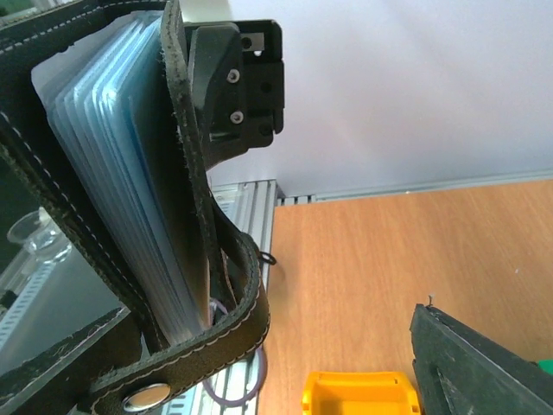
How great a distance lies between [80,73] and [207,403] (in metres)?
0.49

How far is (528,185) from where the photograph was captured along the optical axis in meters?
0.64

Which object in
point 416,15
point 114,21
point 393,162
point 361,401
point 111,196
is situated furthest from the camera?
point 393,162

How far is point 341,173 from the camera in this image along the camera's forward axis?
759 millimetres

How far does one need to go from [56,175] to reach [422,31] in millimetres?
633

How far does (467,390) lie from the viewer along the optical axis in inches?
2.75

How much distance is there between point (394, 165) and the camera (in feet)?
2.41

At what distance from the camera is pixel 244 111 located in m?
0.18

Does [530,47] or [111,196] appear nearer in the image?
[111,196]

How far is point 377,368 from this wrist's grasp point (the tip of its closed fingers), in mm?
427

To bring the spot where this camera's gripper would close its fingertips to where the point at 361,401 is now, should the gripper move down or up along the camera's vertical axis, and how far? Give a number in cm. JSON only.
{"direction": "down", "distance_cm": 21.2}

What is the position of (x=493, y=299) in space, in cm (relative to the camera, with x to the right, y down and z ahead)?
(32.1, 13.8, 49.2)

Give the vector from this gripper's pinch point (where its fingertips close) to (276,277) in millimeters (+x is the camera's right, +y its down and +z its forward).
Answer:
(3, 92, 501)

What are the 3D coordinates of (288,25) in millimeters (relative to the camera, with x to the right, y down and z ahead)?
(24, -300, 565)

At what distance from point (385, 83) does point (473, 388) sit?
63.0 cm

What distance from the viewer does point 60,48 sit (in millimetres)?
68

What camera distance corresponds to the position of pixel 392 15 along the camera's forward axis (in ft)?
1.77

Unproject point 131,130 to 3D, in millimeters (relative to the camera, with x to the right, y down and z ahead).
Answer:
(-27, -14, 63)

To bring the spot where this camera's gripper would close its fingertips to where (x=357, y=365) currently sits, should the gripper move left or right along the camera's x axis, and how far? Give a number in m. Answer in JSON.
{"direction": "right", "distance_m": 0.113}

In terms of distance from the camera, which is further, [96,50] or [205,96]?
[205,96]

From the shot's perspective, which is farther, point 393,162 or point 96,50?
point 393,162

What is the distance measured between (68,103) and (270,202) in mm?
682

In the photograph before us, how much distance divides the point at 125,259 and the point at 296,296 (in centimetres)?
50.5

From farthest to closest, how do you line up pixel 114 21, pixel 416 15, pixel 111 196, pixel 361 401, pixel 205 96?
pixel 416 15, pixel 361 401, pixel 205 96, pixel 114 21, pixel 111 196

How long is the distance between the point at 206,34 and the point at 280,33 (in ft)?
0.15

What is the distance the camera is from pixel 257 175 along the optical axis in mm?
789

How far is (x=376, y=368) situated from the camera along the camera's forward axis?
1.489 feet
